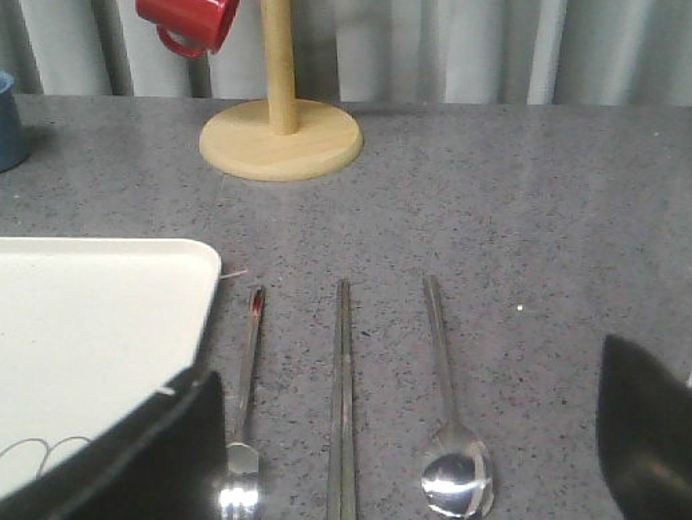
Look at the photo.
what depth is the silver fork located at (241, 495) at -> Roughly 0.319 meters
which direction should the robot hand go, and how much, to face the silver fork located at (241, 495) straight on -> Left 0.082 meters and down 0.161 meters
